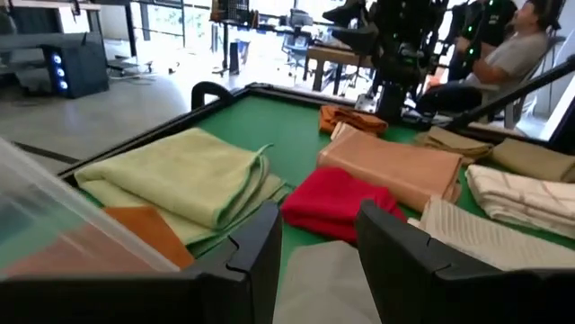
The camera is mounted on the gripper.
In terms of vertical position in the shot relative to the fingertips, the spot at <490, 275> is further down.
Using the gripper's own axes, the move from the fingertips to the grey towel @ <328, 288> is 18 millimeters to the right, 103 millimeters down and 74 millimeters forward.
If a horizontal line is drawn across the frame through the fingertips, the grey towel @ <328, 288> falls below it.
